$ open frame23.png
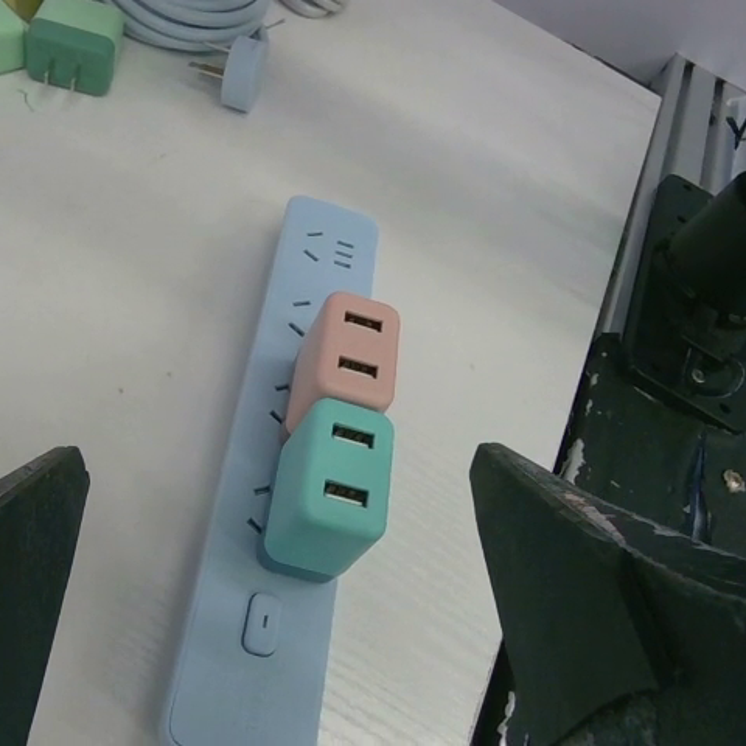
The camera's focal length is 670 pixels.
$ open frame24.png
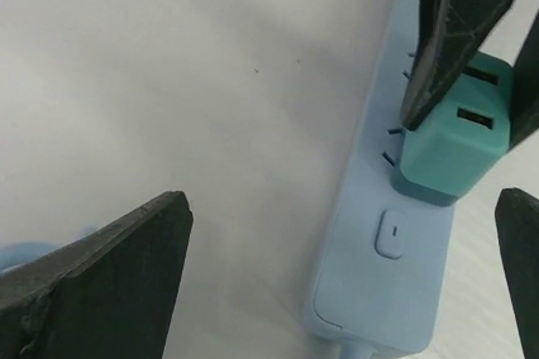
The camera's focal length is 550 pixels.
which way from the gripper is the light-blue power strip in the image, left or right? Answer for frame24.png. right
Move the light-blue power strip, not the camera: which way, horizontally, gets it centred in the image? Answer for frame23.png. right
